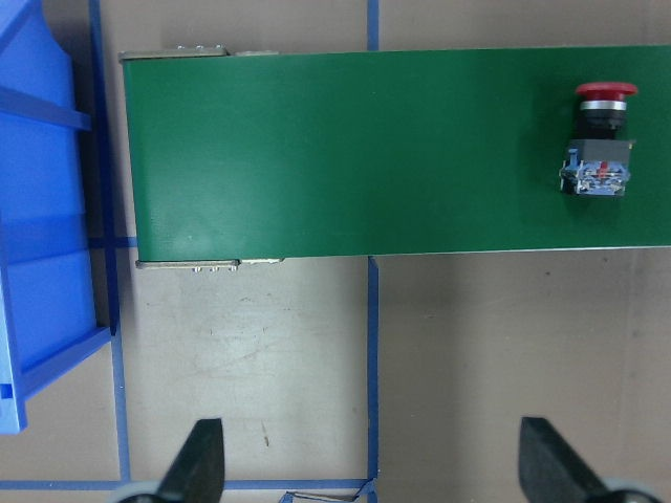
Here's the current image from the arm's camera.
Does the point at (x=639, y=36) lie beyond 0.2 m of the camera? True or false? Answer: True
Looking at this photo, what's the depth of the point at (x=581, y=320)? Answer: Around 45.2 cm.
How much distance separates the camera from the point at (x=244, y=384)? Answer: Approximately 46.0 cm.
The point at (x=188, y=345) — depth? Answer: Looks like 45.5 cm.
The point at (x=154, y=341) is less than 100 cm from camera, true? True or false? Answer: True
